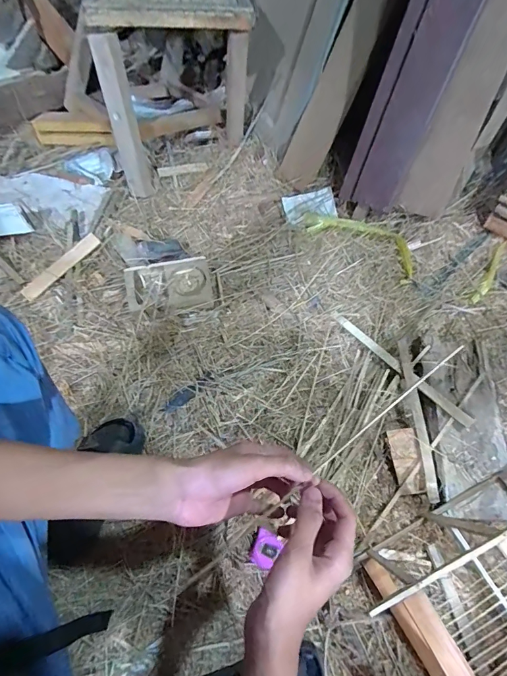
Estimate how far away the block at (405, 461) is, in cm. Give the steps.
Opposite edges: (399, 428), (412, 495)
True size ≈ 12.6 cm
Size in the image = √((412 − 399)² + (495 − 428)²) = 68 px
Focal length ≈ 380 px
Depth = focal length × true size ÷ size in the image = 380 × 12.6 ÷ 68 = 70.4 cm
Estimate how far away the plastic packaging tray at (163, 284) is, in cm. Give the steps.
Opposite edges: (126, 293), (212, 280)
True size ≈ 20.3 cm
Size in the image = √((212 − 126)² + (293 − 280)²) = 87 px
Depth = focal length × true size ÷ size in the image = 380 × 20.3 ÷ 87 = 88.7 cm
